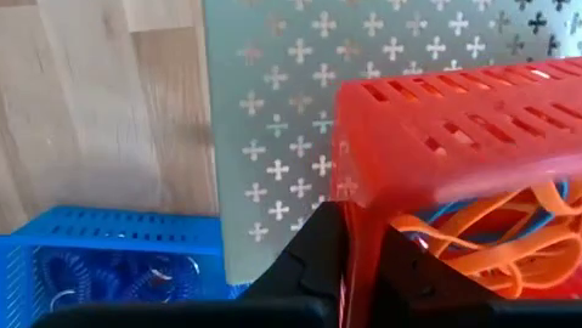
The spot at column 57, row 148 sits 24.9 centimeters from the camera.
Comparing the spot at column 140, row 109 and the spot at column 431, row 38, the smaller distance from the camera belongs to the spot at column 431, row 38.
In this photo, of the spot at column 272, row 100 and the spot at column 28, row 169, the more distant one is the spot at column 28, row 169.
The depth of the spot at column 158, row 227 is 25.9 centimeters.
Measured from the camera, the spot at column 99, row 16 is 22.4 centimeters away.
